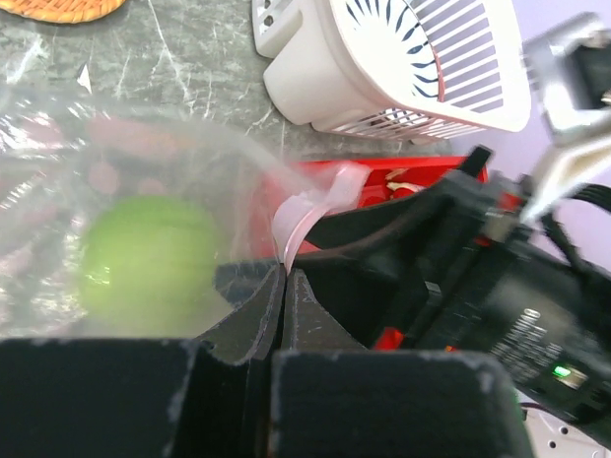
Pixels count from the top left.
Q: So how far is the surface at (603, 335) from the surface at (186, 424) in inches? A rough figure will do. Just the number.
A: 6
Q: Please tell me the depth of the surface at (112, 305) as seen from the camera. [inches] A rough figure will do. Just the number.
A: 13
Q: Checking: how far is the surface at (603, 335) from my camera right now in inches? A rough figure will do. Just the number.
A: 6
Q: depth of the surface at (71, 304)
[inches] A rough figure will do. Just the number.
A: 12
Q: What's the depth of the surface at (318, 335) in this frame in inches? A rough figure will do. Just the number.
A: 3
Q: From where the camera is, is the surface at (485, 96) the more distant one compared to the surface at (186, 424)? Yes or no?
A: yes
